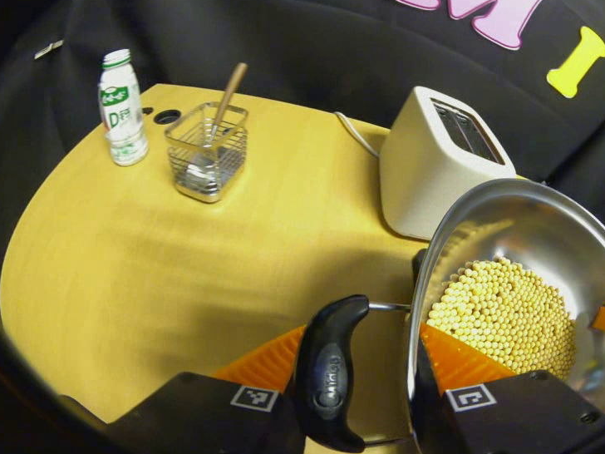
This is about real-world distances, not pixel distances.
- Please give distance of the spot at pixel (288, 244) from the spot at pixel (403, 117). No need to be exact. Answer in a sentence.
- The 3D distance between the spot at pixel (288, 244) and the spot at pixel (403, 117) comes to 28 cm.
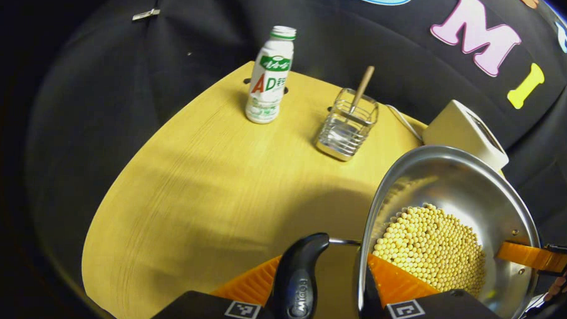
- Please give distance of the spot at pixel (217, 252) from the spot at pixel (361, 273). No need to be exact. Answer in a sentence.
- The 3D distance between the spot at pixel (217, 252) and the spot at pixel (361, 273) comes to 17 cm.
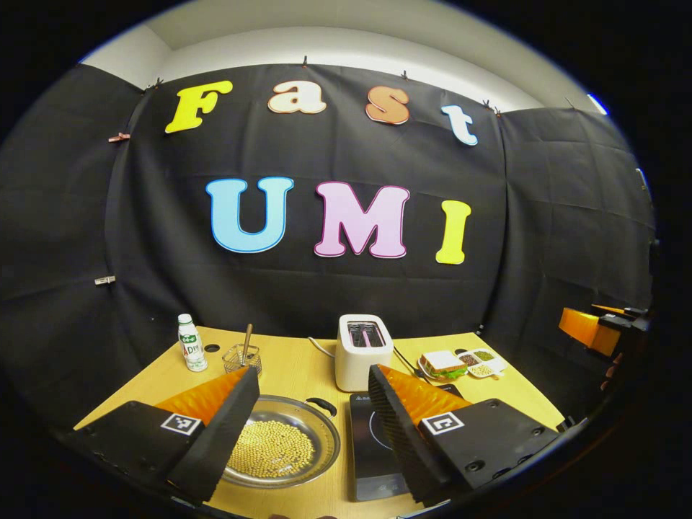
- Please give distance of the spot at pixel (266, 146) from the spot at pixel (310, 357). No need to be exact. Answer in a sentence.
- The 3D distance between the spot at pixel (266, 146) and the spot at pixel (310, 357) comes to 87 cm.
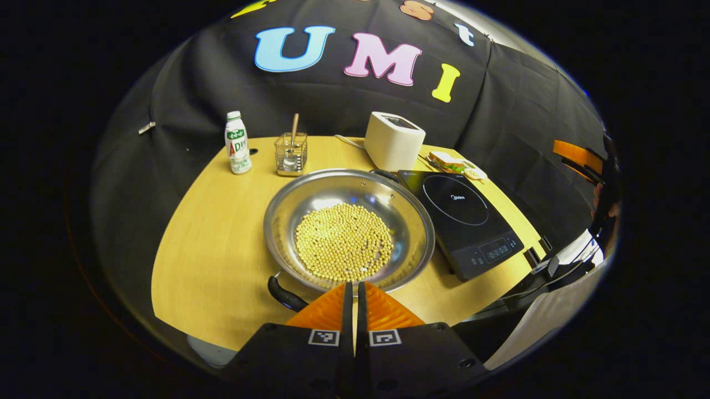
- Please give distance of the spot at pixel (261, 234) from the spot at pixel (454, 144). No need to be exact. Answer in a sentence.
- The 3D distance between the spot at pixel (261, 234) and the spot at pixel (454, 144) comes to 127 cm.
